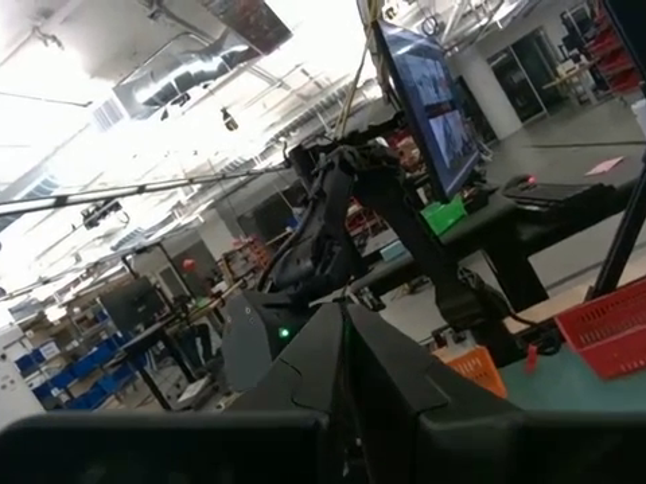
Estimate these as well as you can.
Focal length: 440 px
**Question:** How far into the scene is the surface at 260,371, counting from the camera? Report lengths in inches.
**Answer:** 12.8 inches

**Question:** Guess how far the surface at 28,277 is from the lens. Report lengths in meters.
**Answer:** 3.939 meters

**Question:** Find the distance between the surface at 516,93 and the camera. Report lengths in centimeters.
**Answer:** 406.0 centimeters

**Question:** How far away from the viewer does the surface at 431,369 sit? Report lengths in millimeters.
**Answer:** 71 millimeters

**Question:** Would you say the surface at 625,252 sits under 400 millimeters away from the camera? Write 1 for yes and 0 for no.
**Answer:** 0

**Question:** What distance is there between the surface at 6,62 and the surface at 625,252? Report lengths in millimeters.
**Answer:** 3309 millimeters

